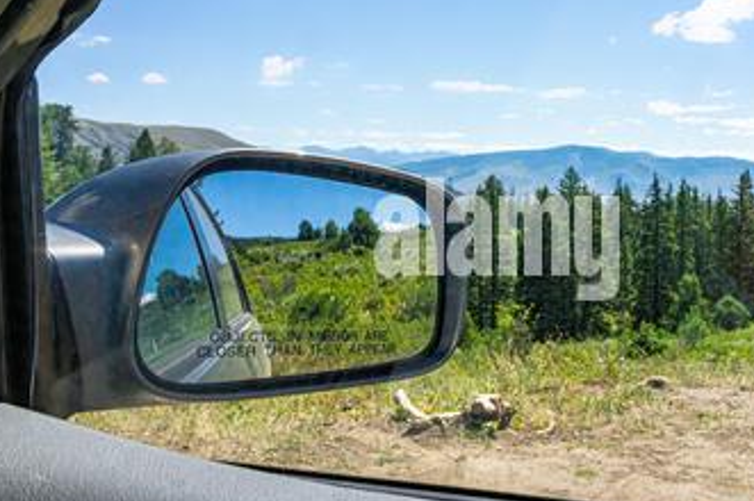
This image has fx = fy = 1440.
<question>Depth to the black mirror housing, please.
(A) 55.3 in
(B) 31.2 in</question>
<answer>B</answer>
